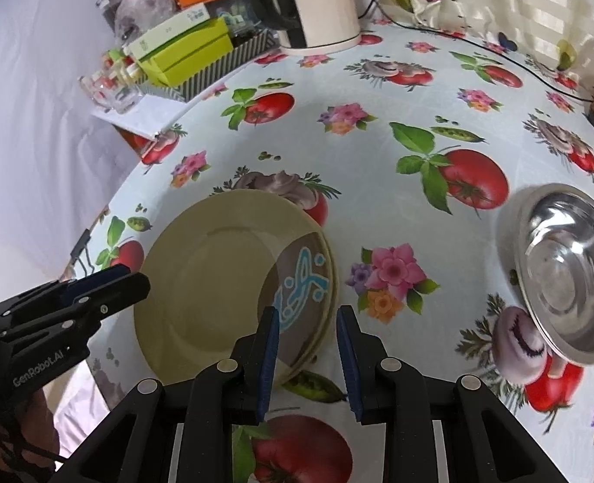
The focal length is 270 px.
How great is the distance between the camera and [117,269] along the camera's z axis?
0.163 meters

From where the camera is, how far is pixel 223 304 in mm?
173

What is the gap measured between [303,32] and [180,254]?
36.8 centimetres

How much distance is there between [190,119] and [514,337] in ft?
1.445

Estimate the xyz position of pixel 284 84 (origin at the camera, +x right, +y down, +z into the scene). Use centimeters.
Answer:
(-1.9, -21.5, 32.1)

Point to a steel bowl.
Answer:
(574, 267)

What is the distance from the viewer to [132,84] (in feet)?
1.564

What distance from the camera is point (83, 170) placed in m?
0.782

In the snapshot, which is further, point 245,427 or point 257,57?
point 257,57

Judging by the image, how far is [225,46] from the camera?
0.392 m

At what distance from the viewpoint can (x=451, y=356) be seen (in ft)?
0.438

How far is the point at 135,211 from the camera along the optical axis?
0.280m

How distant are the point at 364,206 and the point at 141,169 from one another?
0.993ft

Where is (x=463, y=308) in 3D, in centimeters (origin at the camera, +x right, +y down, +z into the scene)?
(10.7, 4.3, 14.5)

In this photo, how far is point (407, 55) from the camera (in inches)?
11.97

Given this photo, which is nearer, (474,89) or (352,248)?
(352,248)

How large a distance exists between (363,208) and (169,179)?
226mm

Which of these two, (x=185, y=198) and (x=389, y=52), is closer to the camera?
(x=185, y=198)
